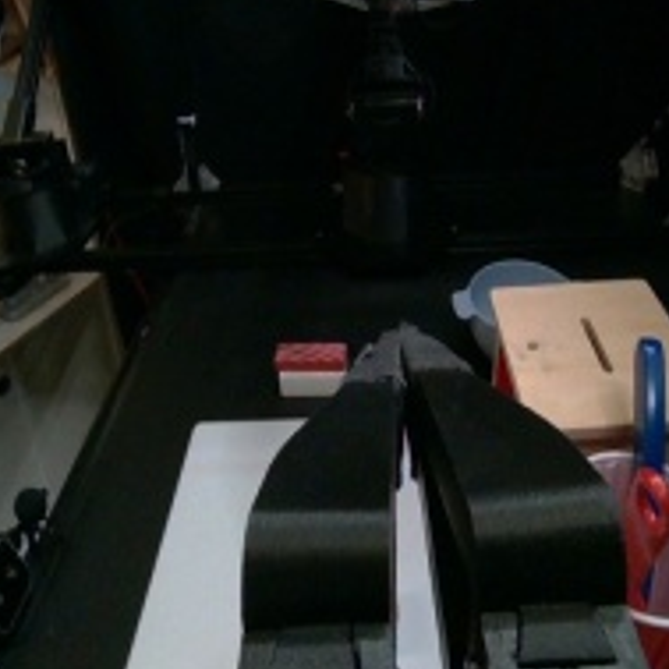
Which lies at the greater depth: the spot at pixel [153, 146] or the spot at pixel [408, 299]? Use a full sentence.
Looking at the spot at pixel [153, 146] and the spot at pixel [408, 299], the one further back is the spot at pixel [153, 146].
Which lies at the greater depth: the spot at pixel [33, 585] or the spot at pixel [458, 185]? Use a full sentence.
Looking at the spot at pixel [33, 585] and the spot at pixel [458, 185], the one further back is the spot at pixel [458, 185].
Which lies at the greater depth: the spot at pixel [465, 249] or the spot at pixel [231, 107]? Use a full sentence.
Looking at the spot at pixel [465, 249] and the spot at pixel [231, 107], the one further back is the spot at pixel [231, 107].
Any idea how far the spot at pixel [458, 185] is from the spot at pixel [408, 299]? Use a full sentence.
The straight-line distance between the spot at pixel [458, 185] and the spot at pixel [408, 299] is 27.8 cm.
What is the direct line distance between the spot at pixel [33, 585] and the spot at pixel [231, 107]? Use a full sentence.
Measured point to point, the spot at pixel [33, 585] and the spot at pixel [231, 107] are 63.1 cm apart.
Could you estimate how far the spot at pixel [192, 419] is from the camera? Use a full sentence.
The spot at pixel [192, 419] lies at roughly 57.4 cm from the camera.
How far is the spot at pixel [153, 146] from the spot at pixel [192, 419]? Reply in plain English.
Straight-line distance, the spot at pixel [153, 146] to the spot at pixel [192, 419]: 51.1 cm.
